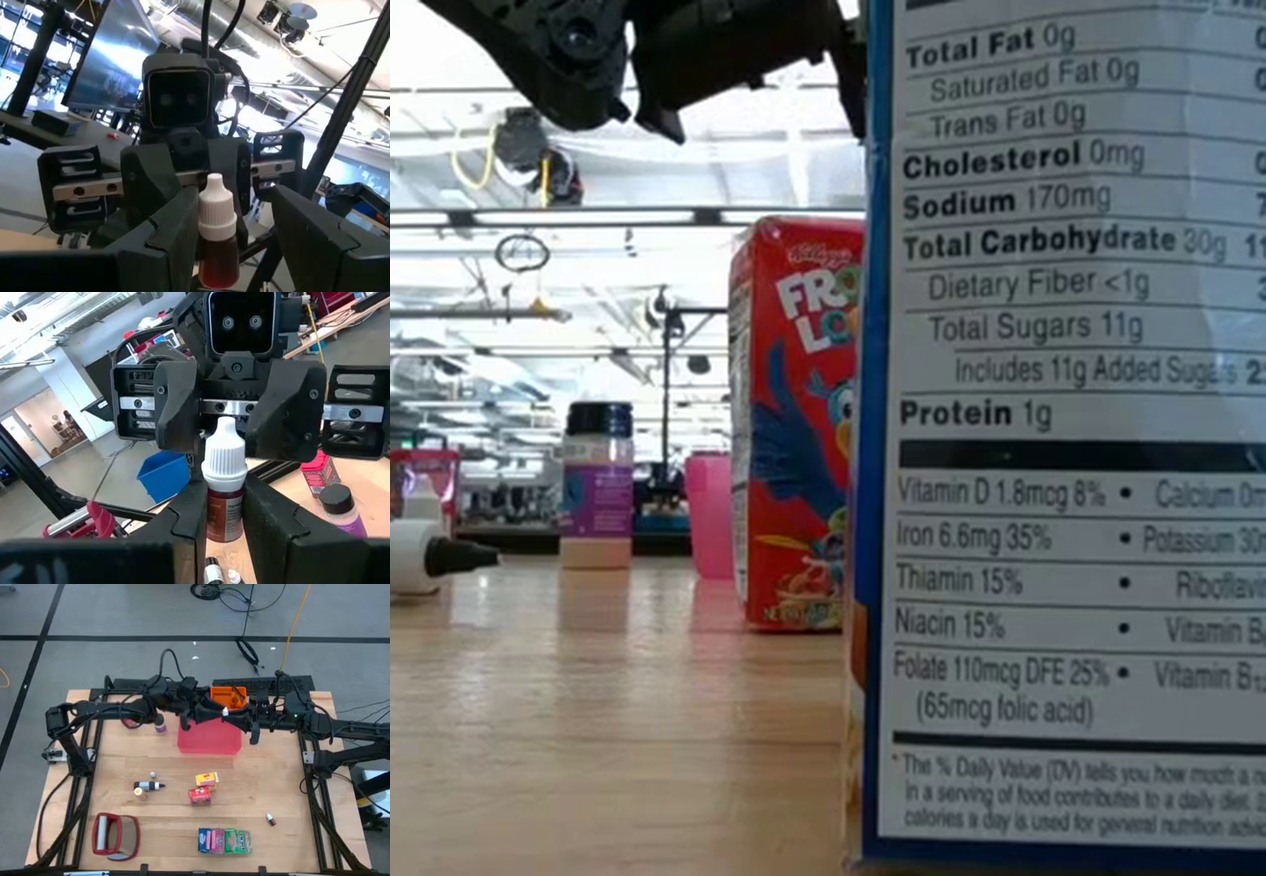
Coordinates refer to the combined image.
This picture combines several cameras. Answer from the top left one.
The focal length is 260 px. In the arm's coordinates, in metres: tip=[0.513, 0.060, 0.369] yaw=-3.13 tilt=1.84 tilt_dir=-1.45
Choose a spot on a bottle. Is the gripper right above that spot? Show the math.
Bottle: at (216, 227)
Spot straight below the gripper: (225, 217)
Gap right in the image ≈ -0.003 m
Gap up in the image ≈ -0.005 m
Image right, in the arm's axes = (cos(yaw), sin(yaw)) = (cos(-3.13), sin(-3.13)) = (-1.000, -0.012)
Image up, in the arm's axes = (-sin(yaw), cos(yaw)) = (0.012, -1.000)
Move = gap right × image right + gap up × image up = -0.003 × (-1.000, -0.012) + (-0.005) × (0.012, -1.000) = (0.003, 0.005) m
Target = tip + move = (0.513, 0.060) + (0.003, 0.005) = (0.516, 0.065) m
Length of the move = √(0.003² + 0.005²) = 0.006 m
Lined up (within 0.02 m)? 0.006 < 0.02, so yes
